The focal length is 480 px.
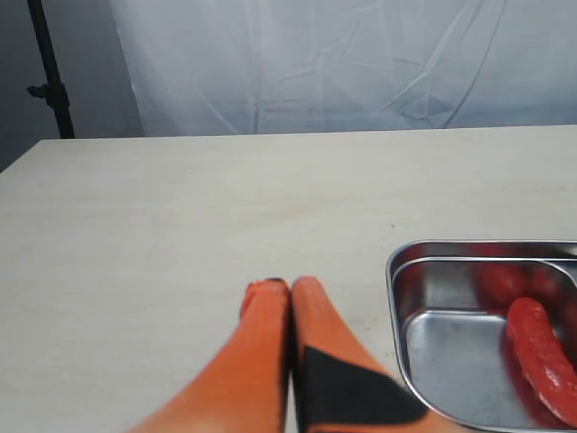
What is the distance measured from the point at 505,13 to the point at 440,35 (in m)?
0.085

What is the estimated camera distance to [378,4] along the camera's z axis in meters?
0.644

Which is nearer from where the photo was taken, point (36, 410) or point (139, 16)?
point (36, 410)

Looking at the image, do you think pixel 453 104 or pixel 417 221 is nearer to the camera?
pixel 417 221

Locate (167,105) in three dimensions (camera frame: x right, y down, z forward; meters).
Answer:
(-0.192, -0.177, 0.755)

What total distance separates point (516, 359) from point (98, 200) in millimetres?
449

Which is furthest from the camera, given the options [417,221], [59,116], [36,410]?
[59,116]

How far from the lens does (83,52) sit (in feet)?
2.358

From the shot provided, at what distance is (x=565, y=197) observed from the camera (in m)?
0.512

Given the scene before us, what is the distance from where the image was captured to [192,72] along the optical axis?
2.368 ft

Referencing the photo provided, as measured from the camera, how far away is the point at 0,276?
45.4 centimetres

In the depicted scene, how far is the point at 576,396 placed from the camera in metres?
0.304

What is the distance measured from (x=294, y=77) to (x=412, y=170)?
0.246 m

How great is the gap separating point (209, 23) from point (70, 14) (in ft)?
0.669

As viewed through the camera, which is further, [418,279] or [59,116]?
[59,116]

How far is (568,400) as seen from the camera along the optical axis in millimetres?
304

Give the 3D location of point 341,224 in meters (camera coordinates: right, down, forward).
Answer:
(0.055, 0.008, 0.494)

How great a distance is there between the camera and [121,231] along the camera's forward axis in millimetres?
503

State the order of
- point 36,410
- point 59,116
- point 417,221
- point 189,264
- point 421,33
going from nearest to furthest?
point 36,410 < point 189,264 < point 417,221 < point 421,33 < point 59,116

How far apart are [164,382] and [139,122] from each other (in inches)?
20.83

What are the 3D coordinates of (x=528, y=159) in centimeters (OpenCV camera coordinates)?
(28.8, -6.9, 58.3)

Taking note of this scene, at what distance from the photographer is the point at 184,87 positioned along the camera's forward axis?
73.6 cm

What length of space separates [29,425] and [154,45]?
0.544m
